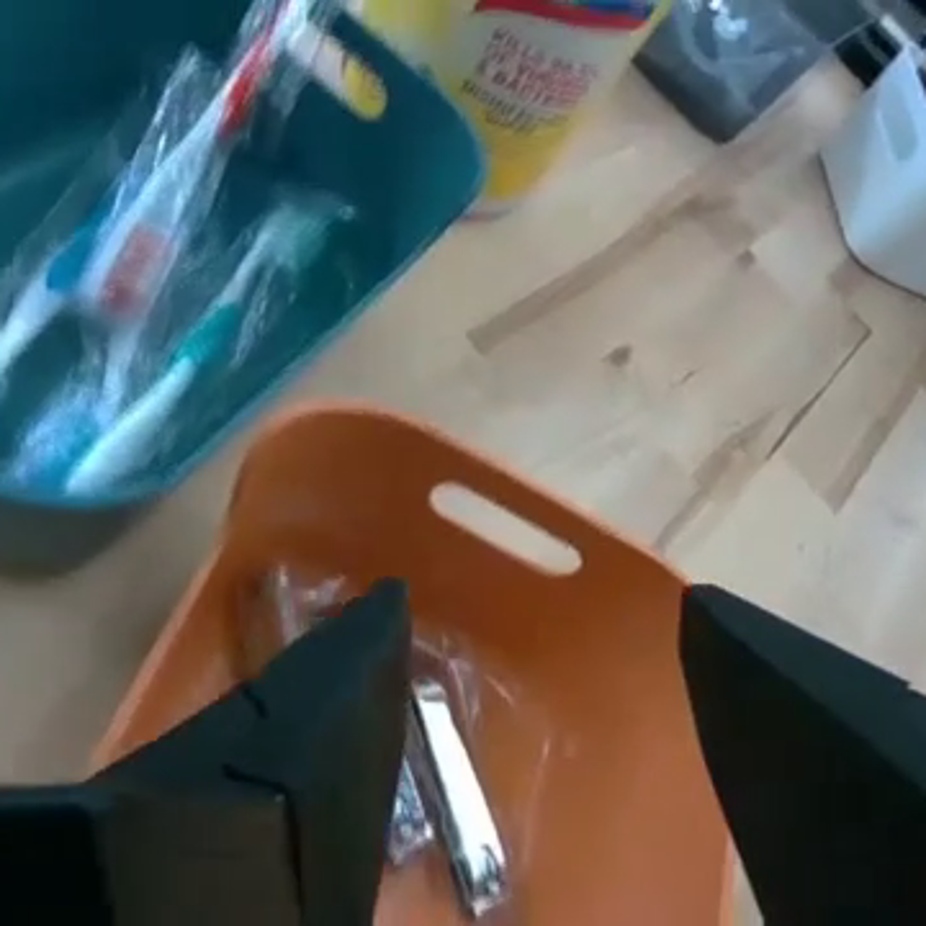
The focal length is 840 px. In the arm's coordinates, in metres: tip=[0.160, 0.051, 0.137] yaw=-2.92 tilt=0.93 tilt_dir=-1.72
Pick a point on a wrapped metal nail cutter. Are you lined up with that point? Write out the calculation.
Wrapped metal nail cutter: at (453, 788)
Going straight down, the gripper lands at: (266, 778)
Offset right in the image: about 0.050 m
Offset up in the image: about -0.002 m
Image right, in the arm's axes = (cos(yaw), sin(yaw)) = (cos(-2.92), sin(-2.92)) = (-0.976, -0.220)
Image up, in the arm's axes = (-sin(yaw), cos(yaw)) = (0.220, -0.976)
Move = offset right * image right + offset up * image up = 0.050 * (-0.976, -0.220) + (-0.002) * (0.220, -0.976) = (-0.049, -0.009) m
New position = tip + move = (0.160, 0.051) + (-0.049, -0.009) = (0.111, 0.042) m
Distance to move = sqrt((-0.049)^2 + (-0.009)^2) = 0.050 m
Lined up (within 0.02 m)? 0.050 >= 0.02, so no
